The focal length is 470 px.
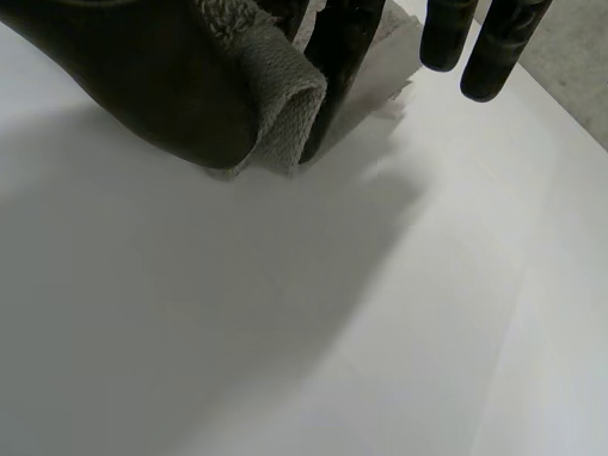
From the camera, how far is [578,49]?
20.49 inches

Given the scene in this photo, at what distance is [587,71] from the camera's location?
0.53 m

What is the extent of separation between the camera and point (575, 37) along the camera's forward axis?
20.39 inches

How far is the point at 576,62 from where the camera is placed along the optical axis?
0.53 meters

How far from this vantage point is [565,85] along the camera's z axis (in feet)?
1.77

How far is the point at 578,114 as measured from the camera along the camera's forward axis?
0.55m

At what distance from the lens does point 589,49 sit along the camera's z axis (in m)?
0.52
